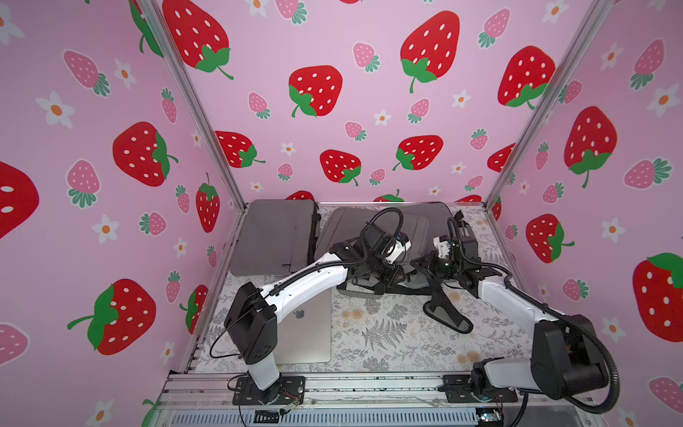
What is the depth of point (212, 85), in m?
0.856
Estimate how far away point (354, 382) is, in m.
0.777
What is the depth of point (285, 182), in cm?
118.5
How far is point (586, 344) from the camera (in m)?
0.438
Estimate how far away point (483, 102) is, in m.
0.914
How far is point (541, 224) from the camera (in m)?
0.927
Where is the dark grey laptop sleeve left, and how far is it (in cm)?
(272, 228), 112.4 cm
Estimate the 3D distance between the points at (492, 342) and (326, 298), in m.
0.573
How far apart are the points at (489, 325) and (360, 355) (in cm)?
45.2
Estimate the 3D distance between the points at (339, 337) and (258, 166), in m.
0.764
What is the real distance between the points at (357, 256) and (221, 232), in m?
0.876
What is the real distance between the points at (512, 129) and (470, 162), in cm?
18.3
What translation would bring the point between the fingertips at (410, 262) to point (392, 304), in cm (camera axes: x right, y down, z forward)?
-5.5, 15.7, 5.0
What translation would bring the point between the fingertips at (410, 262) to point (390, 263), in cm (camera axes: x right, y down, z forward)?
-9.4, -1.9, -17.0
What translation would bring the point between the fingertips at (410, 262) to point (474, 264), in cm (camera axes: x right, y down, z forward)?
13.2, -1.8, -17.8
